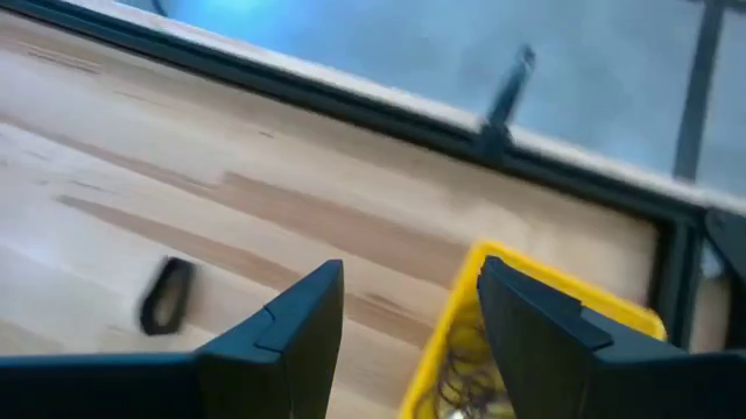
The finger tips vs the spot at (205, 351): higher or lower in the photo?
higher
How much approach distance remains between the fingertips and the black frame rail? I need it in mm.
178 mm
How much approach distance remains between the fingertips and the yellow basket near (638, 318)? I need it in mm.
82 mm
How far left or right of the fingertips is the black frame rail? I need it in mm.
right: 65 mm
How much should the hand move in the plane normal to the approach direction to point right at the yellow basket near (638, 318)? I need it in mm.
right: 135 mm / down: 77 mm
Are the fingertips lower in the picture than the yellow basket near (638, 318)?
no
